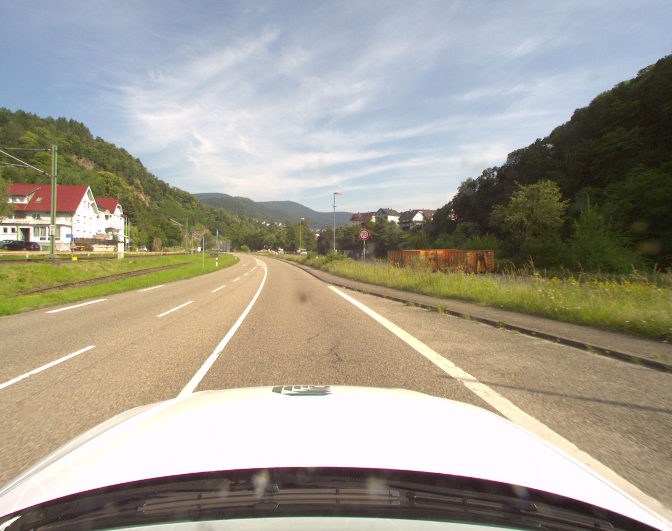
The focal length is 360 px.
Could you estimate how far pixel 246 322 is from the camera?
8.31 metres

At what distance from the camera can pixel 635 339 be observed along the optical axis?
6.43 meters

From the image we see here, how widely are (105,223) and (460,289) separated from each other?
75575 millimetres

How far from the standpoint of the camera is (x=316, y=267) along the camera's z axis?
3541 centimetres

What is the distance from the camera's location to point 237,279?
78.7 feet

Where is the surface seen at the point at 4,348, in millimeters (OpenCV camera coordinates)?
(-5962, 1482, 5818)

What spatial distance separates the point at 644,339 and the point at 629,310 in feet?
3.00

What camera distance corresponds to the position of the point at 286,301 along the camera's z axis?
12.1m

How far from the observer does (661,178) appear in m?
72.6

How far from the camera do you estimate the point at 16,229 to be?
5025cm

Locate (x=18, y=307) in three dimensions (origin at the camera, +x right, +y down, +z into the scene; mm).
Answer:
(-9248, 1204, 9407)

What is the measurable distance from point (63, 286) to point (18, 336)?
13890mm

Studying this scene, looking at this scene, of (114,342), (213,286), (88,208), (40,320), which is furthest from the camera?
(88,208)

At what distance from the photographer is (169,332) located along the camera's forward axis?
23.9 feet

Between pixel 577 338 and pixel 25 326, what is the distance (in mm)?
11460

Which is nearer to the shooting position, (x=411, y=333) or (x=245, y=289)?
(x=411, y=333)

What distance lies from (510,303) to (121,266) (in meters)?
31.7

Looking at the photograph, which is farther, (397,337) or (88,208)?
(88,208)

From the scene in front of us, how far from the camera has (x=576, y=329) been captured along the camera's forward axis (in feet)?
23.3

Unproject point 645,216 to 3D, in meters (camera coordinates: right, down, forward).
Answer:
(57.41, -9.40, 73.86)

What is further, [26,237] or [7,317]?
[26,237]

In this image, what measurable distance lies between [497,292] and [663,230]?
272ft

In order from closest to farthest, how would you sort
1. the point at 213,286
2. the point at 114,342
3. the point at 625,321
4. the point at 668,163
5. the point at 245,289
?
the point at 114,342 < the point at 625,321 < the point at 245,289 < the point at 213,286 < the point at 668,163
